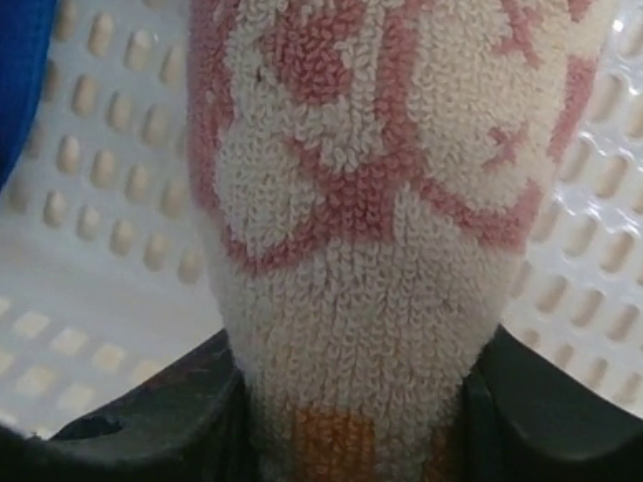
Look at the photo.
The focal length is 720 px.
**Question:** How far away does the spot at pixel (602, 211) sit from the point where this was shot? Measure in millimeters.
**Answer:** Depth: 165 millimeters.

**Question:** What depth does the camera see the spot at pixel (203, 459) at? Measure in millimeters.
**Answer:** The depth is 72 millimeters.

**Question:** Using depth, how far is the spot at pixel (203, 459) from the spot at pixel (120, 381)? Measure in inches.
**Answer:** Close to 5.9 inches.

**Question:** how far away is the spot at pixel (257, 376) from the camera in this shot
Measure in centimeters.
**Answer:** Close to 9.2 centimeters.

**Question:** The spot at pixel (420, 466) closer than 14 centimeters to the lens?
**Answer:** yes

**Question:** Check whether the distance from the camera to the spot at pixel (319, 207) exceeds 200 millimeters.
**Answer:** no

